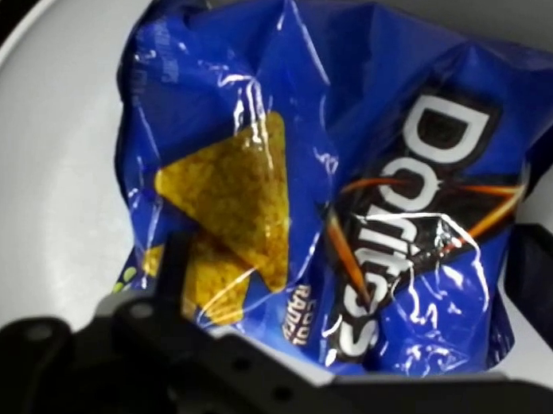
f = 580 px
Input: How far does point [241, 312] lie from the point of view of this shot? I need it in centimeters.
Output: About 17.7 centimeters.
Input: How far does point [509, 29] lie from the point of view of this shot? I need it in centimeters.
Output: About 18.2 centimeters.
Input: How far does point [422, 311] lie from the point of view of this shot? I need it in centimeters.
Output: About 17.8 centimeters.
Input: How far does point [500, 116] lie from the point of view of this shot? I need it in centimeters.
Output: About 15.7 centimeters.
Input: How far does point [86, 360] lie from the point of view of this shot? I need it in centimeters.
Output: About 10.7 centimeters.
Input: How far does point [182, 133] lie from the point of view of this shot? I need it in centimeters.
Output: About 16.7 centimeters.
